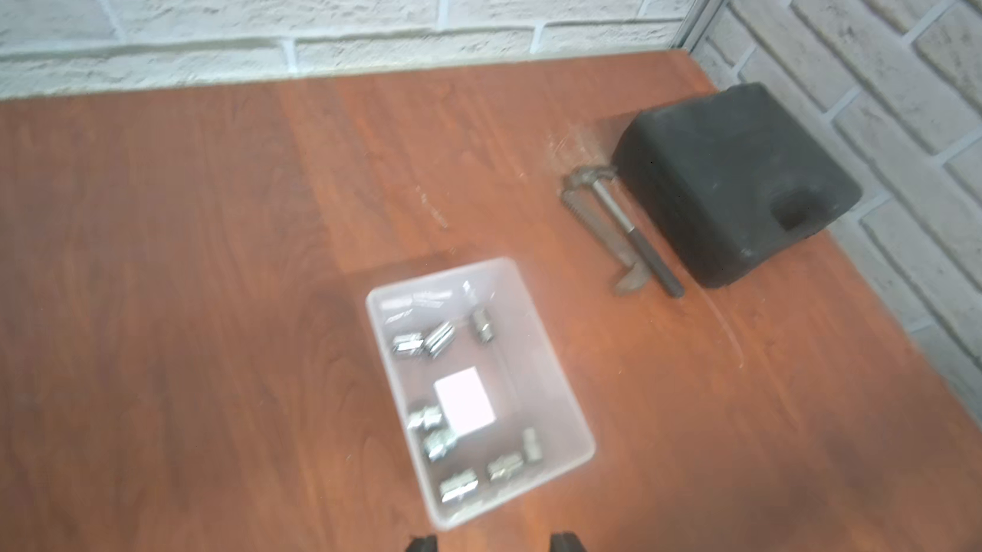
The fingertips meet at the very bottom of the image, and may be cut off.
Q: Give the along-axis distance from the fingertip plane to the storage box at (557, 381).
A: Close to 0.166 metres.
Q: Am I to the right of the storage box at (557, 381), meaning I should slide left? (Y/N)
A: N
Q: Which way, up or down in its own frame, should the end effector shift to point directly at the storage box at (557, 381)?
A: Shift down.
